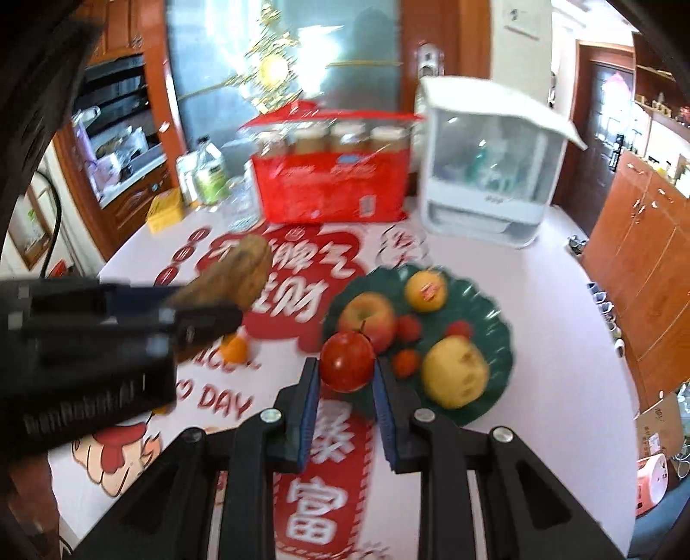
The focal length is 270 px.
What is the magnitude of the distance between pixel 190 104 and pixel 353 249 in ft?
2.066

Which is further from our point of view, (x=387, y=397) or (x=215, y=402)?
(x=215, y=402)

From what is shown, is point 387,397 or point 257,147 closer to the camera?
point 387,397

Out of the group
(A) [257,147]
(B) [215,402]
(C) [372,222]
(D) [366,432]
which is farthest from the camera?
(C) [372,222]

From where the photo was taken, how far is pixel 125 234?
3.568ft

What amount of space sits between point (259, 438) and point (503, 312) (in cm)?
38.3

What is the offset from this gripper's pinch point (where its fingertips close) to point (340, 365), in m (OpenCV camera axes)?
(-0.003, -0.007, -0.018)

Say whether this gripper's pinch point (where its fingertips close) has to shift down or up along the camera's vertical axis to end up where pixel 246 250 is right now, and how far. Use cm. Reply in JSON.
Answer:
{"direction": "up", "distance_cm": 6.3}

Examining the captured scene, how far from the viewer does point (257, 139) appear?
387 mm

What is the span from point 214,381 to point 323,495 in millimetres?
188

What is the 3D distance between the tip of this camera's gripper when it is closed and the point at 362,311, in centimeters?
15.9

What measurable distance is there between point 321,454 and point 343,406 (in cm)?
6.0

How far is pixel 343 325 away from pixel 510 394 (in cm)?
22.4

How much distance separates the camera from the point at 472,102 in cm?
28.1

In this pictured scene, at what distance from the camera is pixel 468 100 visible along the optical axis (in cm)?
28.3

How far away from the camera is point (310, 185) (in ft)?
1.449

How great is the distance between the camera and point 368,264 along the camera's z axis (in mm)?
425

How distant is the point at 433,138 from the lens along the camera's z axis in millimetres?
349

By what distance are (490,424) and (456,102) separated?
1.423ft

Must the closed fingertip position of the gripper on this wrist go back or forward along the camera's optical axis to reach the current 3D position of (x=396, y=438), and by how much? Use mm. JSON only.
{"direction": "back", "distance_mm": 56}

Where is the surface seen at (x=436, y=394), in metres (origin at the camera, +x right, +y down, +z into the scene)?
(0.089, 0.097, 0.237)

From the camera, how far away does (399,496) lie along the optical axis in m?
0.199

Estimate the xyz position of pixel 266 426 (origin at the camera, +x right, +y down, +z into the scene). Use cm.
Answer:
(-2.5, 4.1, 7.3)

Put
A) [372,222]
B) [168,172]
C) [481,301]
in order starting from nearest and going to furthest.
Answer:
[481,301], [372,222], [168,172]

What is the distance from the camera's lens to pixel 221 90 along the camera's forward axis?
463mm

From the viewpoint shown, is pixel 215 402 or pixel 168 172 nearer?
pixel 215 402

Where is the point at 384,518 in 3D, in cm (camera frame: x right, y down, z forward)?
(3.6, 21.3, 18.4)
